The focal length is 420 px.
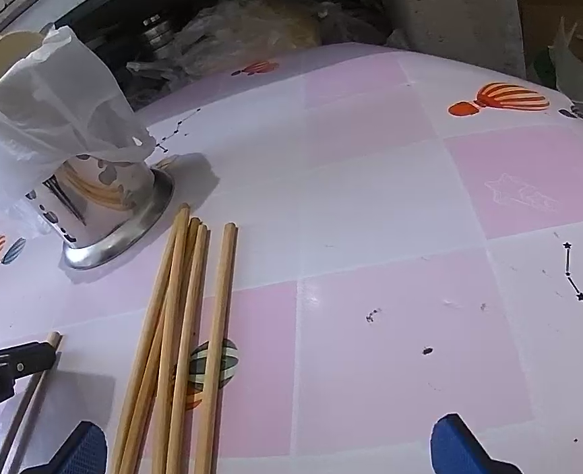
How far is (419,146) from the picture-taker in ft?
0.879

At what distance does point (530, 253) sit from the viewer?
18.1 cm

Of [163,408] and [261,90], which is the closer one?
[163,408]

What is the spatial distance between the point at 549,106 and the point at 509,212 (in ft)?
0.451

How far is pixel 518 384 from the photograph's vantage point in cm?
13.9

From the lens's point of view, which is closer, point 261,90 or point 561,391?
point 561,391

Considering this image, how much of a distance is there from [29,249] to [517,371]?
45.0cm

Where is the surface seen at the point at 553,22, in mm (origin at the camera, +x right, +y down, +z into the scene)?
(413, -361, 498)

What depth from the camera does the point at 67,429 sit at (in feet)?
0.650

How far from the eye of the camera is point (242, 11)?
49.1cm

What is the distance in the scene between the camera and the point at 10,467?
190mm

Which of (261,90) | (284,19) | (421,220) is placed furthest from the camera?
(284,19)

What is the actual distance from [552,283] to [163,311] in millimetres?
214

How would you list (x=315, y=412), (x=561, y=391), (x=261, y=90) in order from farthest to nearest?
1. (x=261, y=90)
2. (x=315, y=412)
3. (x=561, y=391)

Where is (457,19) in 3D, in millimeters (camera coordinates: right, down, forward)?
(186, -251, 395)

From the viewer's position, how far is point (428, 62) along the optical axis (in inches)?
14.25

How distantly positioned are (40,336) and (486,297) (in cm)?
30.3

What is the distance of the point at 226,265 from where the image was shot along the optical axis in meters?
0.242

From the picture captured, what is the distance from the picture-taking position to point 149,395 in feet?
0.639

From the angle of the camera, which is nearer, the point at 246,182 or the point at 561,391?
the point at 561,391

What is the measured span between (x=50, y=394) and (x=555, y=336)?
0.290 meters

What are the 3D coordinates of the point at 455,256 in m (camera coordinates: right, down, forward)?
(0.082, 0.007, 0.196)

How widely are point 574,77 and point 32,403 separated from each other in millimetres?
716
